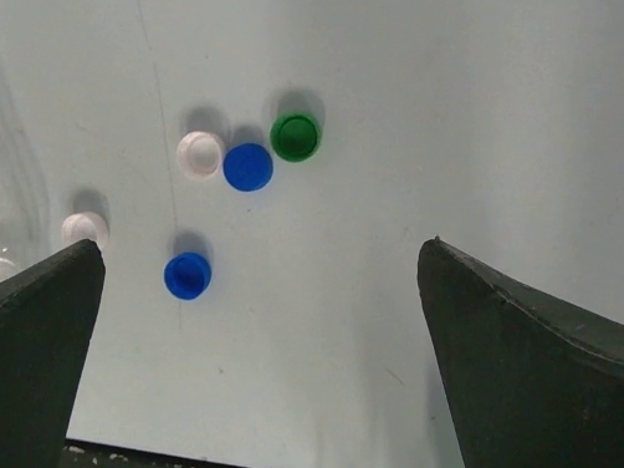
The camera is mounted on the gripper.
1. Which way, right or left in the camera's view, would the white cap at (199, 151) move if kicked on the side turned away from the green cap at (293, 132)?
right
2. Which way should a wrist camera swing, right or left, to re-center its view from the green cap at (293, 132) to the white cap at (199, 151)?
left
